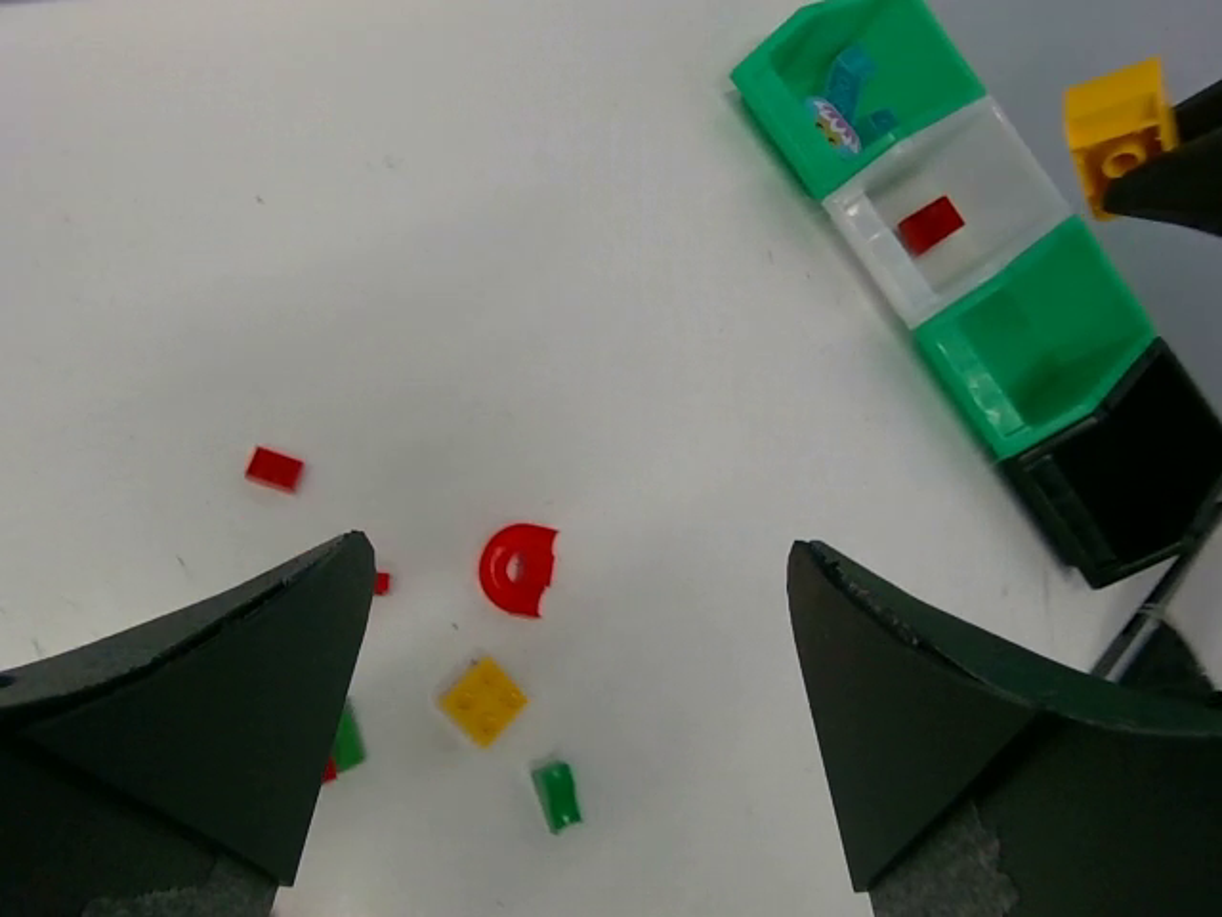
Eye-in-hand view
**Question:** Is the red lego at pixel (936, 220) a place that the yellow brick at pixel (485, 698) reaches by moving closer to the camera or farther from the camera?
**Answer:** farther

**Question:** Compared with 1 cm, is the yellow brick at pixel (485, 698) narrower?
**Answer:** No.

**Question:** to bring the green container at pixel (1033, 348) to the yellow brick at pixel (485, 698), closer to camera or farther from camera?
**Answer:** closer

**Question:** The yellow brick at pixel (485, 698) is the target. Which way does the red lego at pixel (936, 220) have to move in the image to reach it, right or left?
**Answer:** left

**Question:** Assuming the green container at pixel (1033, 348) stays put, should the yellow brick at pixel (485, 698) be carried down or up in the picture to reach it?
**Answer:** up

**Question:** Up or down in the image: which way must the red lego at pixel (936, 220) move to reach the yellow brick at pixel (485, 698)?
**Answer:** down

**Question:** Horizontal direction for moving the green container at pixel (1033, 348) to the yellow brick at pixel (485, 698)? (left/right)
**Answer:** left

